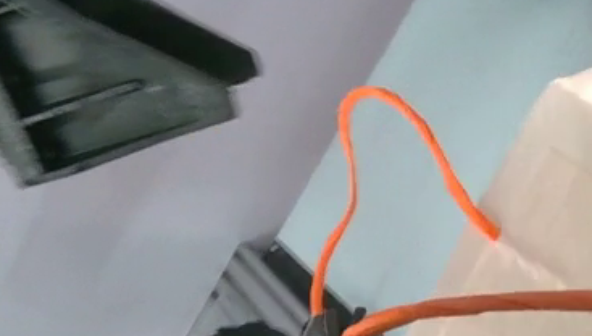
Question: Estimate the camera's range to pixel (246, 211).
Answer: About 88.0 centimeters.

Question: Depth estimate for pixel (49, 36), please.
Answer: Its depth is about 26.6 centimeters.

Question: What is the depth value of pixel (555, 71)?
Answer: Roughly 61.0 centimeters from the viewpoint.

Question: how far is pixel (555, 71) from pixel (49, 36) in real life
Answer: The distance is about 46.9 centimeters.

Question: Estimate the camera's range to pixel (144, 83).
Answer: 27.6 centimeters from the camera.

